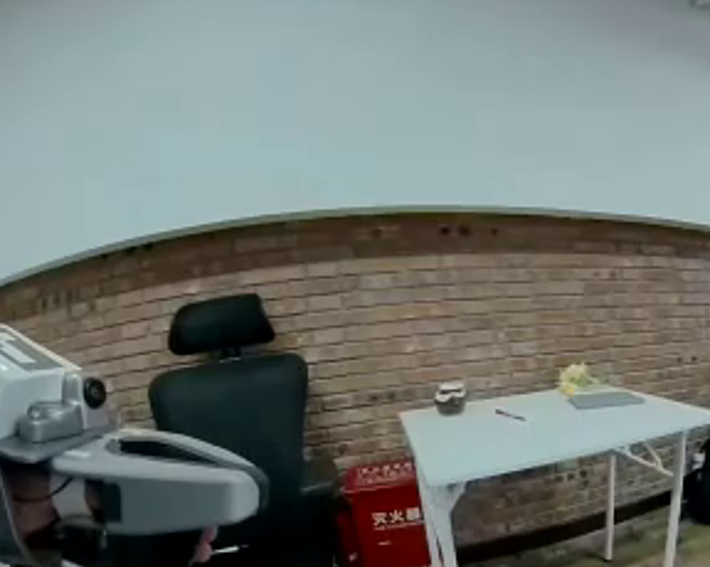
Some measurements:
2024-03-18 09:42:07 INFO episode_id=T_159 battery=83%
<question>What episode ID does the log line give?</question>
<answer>The episode ID is T_159.</answer>
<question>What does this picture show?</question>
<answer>A wrist or hand-held gripper camera looks across a room with a black office chair, a red box and a white folding table holding a few small items against a brick wall.</answer>
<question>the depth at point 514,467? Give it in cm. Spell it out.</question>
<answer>Sixty centimetres</answer>
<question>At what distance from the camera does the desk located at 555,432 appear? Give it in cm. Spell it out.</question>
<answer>Seventy-three centimetres</answer>
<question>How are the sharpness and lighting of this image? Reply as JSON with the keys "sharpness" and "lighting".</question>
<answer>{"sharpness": "slightly blurry", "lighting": "even indoor light"}</answer>
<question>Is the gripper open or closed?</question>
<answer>Can't tell from this view</answer>
